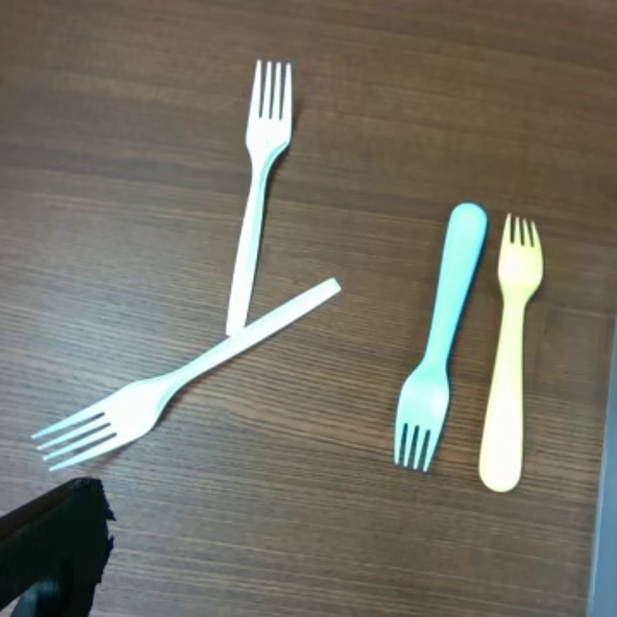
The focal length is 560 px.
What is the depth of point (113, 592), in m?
0.257
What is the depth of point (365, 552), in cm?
27.1
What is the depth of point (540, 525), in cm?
28.2
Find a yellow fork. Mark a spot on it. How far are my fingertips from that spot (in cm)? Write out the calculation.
Where the fingertips would meet: at (370, 506), depth: about 9.5 cm
Yellow fork: at (521, 249), depth: about 32.4 cm
Forward = object depth - fingertip depth = 32.4 - 9.5 = 22.9 cm
Right of the fingertips: about 8.6 cm
Down from the fingertips: about -6.9 cm
Distance = sqrt(forward^2 + right^2 + down^2) = sqrt(22.9^2 + 8.6^2 + (-6.9)^2) = 25.4 cm
